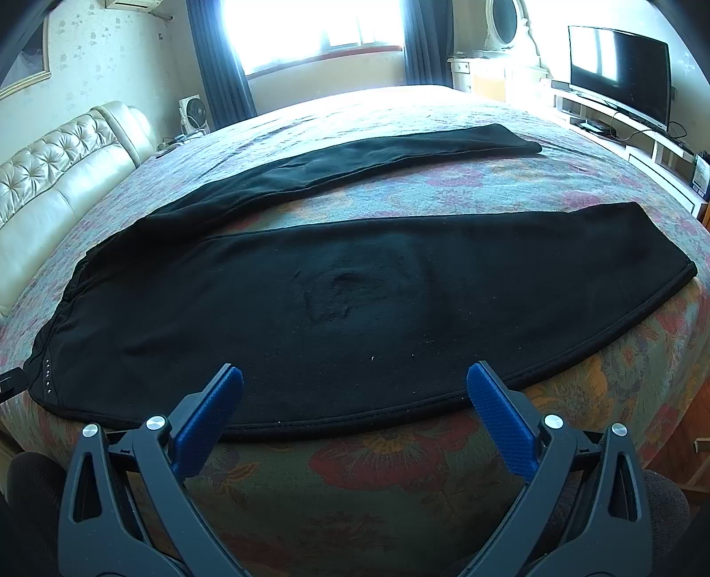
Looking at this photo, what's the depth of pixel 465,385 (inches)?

4.6 in

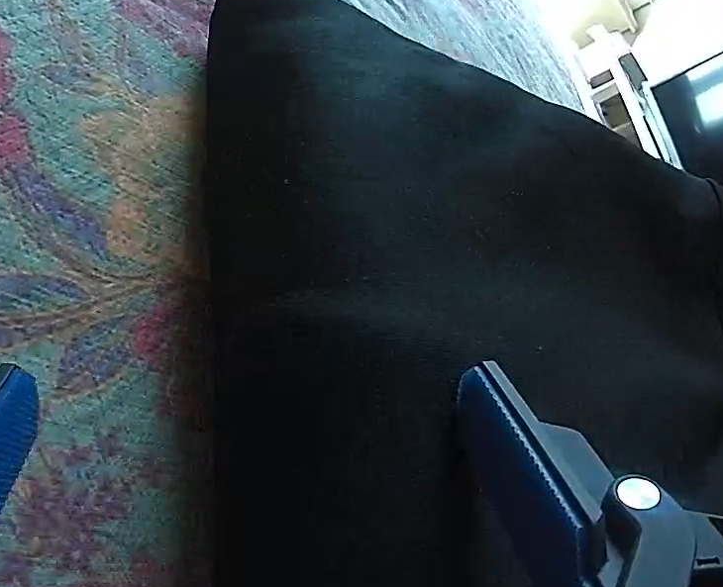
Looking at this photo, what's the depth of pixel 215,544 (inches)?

5.8 in

